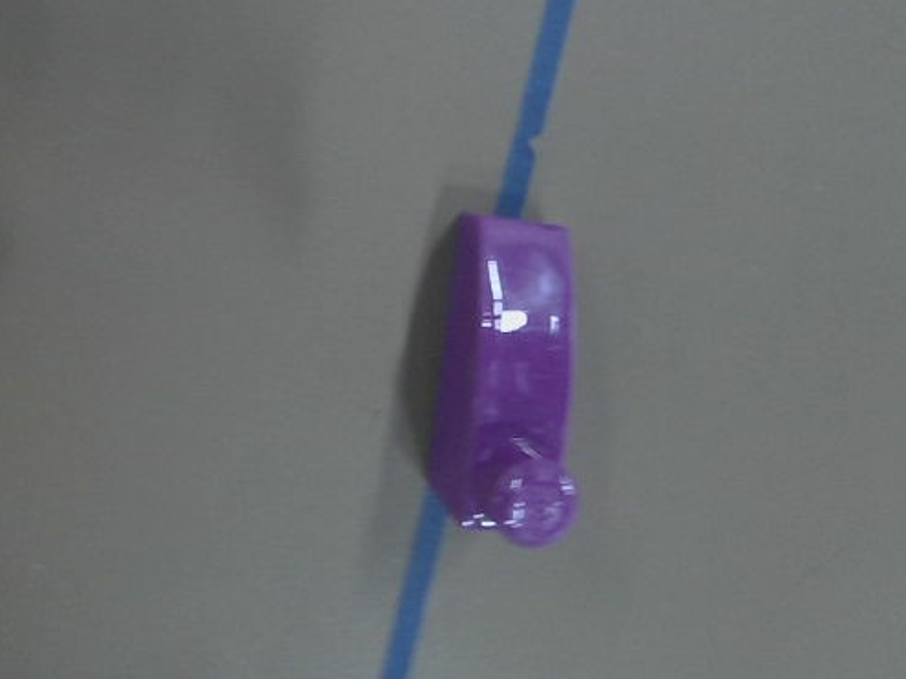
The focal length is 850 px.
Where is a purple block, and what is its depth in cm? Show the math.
Pixel: (497, 455)
Opposite edges: (500, 528), (523, 222)
Apparent span = √((523 - 500)² + (528 - 222)²) = 307 px
True span ≈ 9.1 cm
Depth = focal length · true span / apparent span = 850 · 9.1 / 307 = 25.2 cm
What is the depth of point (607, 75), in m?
0.288
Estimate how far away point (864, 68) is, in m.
0.308
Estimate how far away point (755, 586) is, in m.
0.320
